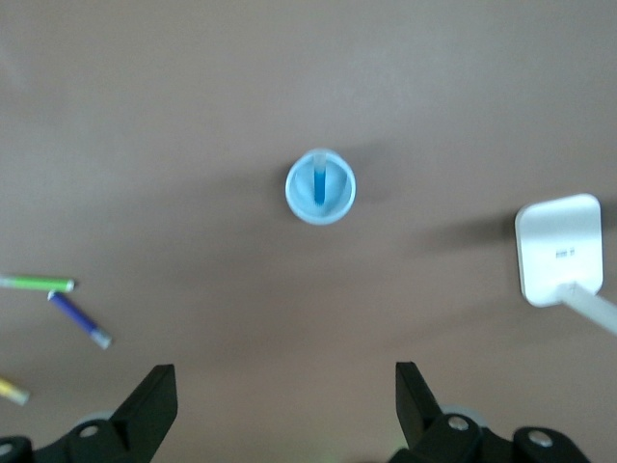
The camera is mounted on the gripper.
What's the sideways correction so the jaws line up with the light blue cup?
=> right: 0.4 cm
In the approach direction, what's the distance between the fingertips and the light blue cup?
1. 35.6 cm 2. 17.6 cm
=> 1.
